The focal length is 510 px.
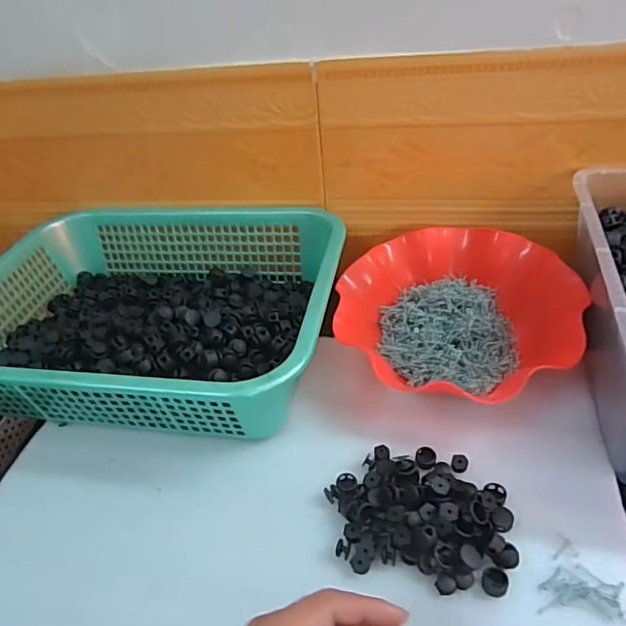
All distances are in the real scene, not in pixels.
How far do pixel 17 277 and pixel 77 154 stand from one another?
0.172m

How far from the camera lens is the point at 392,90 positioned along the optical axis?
52.7 centimetres

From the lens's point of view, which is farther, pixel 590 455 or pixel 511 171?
pixel 511 171

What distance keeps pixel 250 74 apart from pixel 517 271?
339mm

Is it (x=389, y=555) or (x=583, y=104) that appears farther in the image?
(x=583, y=104)

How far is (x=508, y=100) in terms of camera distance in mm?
511

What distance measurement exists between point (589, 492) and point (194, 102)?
531 mm

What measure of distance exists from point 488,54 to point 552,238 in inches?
7.77

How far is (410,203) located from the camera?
23.49 inches

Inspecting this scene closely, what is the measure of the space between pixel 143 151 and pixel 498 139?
1.360 feet

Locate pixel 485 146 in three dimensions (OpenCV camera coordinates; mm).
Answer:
(177, -171, 541)

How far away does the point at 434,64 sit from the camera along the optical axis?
1.669 feet

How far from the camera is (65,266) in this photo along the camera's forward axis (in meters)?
0.663

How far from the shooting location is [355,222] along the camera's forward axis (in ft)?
2.029

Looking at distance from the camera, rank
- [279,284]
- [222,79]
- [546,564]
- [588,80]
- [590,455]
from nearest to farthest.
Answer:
[546,564]
[590,455]
[588,80]
[222,79]
[279,284]

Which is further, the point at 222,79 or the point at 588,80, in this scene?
the point at 222,79

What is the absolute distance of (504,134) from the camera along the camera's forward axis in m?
0.530

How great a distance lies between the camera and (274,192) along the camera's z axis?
2.042 ft

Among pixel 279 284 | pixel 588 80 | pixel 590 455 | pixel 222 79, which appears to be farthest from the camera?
pixel 279 284

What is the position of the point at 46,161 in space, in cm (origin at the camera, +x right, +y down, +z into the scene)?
(-33.6, -19.0, 64.7)

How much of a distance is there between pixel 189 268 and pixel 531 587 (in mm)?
515

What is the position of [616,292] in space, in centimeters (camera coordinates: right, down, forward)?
(22.0, -1.5, 37.8)

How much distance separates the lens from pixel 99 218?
659 mm
